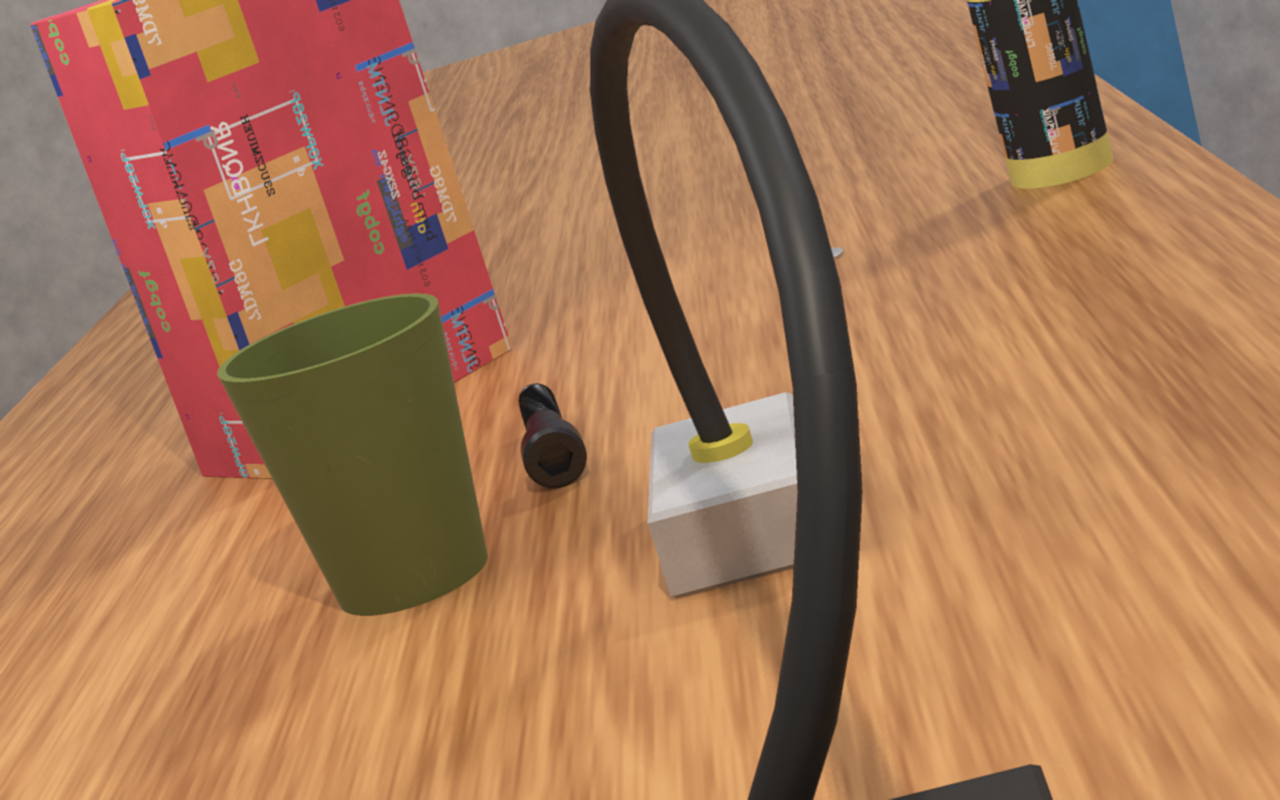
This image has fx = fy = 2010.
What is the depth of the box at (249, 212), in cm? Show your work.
Real span ≈ 16.3 cm
Edges: (121, 262), (444, 139)
Span in the image = √((444 - 121)² + (262 - 139)²) = 346 px
Depth = focal length × real span / span in the image = 2010 × 16.3 / 346 = 94.7 cm
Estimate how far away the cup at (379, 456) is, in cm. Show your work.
Real span ≈ 6.6 cm
Edges: (279, 490), (462, 429)
Span in the image = √((462 - 279)² + (490 - 429)²) = 193 px
Depth = focal length × real span / span in the image = 2010 × 6.6 / 193 = 68.7 cm
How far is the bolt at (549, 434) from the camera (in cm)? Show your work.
Real span ≈ 2.1 cm
Edges: (521, 442), (575, 428)
Span in the image = √((575 - 521)² + (442 - 428)²) = 56 px
Depth = focal length × real span / span in the image = 2010 × 2.1 / 56 = 75.4 cm
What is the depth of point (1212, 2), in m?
3.629
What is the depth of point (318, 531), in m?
0.696
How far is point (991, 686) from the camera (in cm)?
52.7
